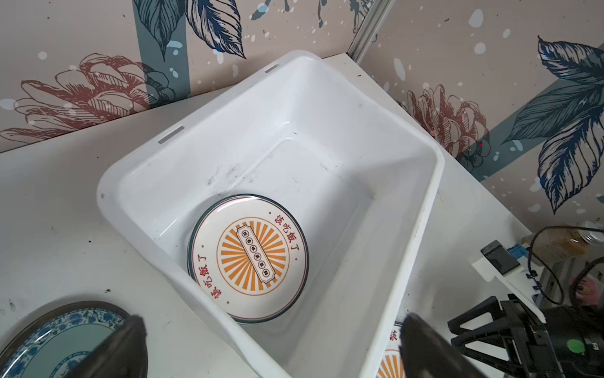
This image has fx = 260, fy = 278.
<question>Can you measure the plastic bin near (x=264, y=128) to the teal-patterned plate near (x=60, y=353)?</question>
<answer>A string stretched from the plastic bin near (x=264, y=128) to the teal-patterned plate near (x=60, y=353) would measure 418 mm.</answer>
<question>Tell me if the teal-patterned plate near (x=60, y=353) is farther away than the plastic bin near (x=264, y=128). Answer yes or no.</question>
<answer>No.</answer>
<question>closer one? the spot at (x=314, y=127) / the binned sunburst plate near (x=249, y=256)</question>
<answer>Of the spot at (x=314, y=127) and the binned sunburst plate near (x=249, y=256), the one in front from the camera's view is the binned sunburst plate near (x=249, y=256).</answer>
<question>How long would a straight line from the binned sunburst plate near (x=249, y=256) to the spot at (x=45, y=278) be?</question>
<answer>distance from the binned sunburst plate near (x=249, y=256) to the spot at (x=45, y=278) is roughly 259 mm</answer>
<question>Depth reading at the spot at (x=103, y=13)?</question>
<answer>The photo places the spot at (x=103, y=13) at a depth of 329 mm.</answer>
